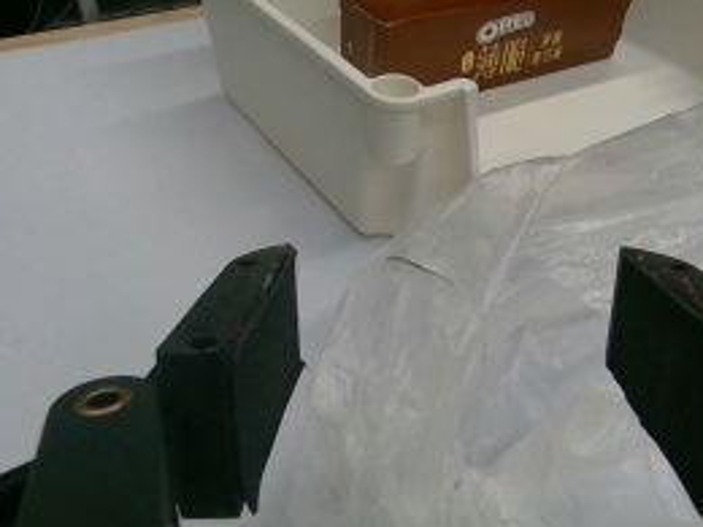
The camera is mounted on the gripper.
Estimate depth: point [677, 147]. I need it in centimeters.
19.4 cm

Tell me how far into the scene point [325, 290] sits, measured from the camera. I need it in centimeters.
23.3 cm

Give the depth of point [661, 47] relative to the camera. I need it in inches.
14.8 in

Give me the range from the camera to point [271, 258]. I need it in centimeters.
9.7 cm

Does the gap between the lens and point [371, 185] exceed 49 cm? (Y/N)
N

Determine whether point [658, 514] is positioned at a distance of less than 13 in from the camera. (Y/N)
Y

